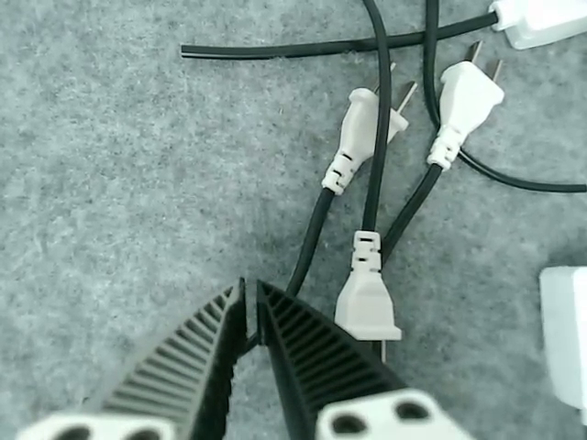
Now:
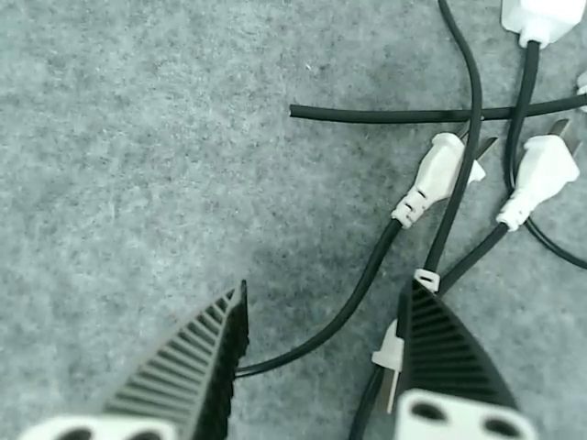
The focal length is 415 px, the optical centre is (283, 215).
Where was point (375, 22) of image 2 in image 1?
out of view
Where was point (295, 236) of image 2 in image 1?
[230, 228]
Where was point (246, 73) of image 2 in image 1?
[144, 79]
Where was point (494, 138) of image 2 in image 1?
[413, 82]
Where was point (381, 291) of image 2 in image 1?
[327, 263]
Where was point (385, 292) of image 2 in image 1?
[332, 263]
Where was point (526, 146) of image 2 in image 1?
[442, 79]
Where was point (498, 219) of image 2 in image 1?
[429, 161]
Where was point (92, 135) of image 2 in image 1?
[6, 177]
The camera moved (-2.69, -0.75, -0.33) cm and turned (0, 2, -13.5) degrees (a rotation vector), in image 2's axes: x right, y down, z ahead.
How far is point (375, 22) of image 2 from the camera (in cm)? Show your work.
In image 1: out of view, so can't triangulate
Depth by eye ≈ 15.0 cm
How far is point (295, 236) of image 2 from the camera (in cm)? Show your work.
In image 1: (230, 228)
Lens distortion: small
Without the rotation = (230, 228) rotated by (0, -2, 13.5) degrees = (214, 214)
Shift in x = 214 − 295 = -81 px
Pixels from centre = 214 − 283 = -69 px
Depth = (focal length × move right − pixels from centre × move ahead) / shift = (415 × (-2.69) − (-69) × (-0.33)) / (-81) = (-1116.35 − 22.77) / (-81) = -1139.12 / (-81) = 14.1 cm
